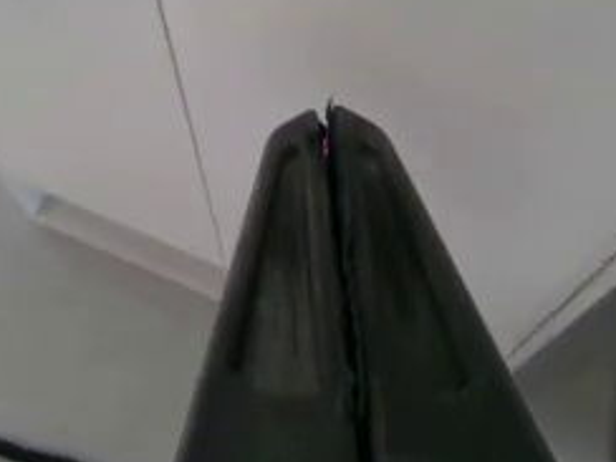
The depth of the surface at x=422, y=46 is 42.4 cm.
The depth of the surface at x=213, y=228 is 78.9 cm.
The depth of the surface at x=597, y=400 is 102.3 cm.
